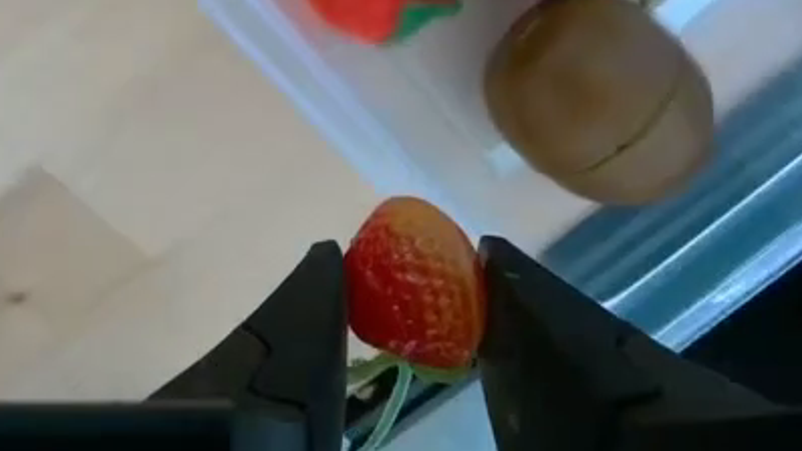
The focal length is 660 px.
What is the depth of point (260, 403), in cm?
5.6
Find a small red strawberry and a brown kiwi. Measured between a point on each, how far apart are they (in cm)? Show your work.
Small red strawberry: pixel (412, 280), depth ≈ 9.0 cm
Brown kiwi: pixel (599, 91), depth ≈ 16.7 cm
Gap in the image plane ≈ 6.7 cm
Depth gap = 16.7 − 9.0 = 7.7 cm
Distance = √(gap in the image plane² + depth gap²) = √(6.7² + 7.7²) = 10.2 cm
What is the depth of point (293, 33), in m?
0.190
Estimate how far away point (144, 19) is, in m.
0.181
